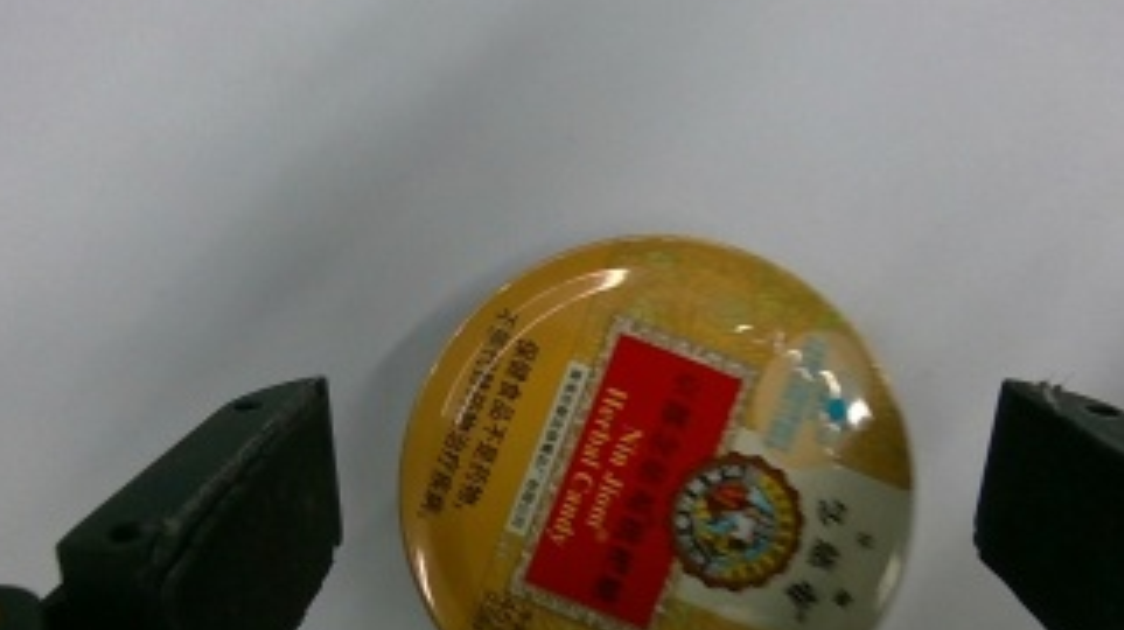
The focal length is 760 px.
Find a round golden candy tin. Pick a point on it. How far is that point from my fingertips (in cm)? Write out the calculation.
Where the fingertips would meet: at (656, 414), depth ≈ 11.4 cm
Round golden candy tin: at (656, 460), depth ≈ 10.1 cm
Forward = object depth − fingertip depth = 10.1 − 11.4 = -1.3 cm
Right of the fingertips ≈ -0.1 cm
Down from the fingertips ≈ 0.5 cm
Total distance = √(forward² + right² + down²) = √((-1.3)² + (-0.1)² + 0.5²) = 1.4 cm
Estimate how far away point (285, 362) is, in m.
0.129
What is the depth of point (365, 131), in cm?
12.9
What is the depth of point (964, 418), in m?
0.124
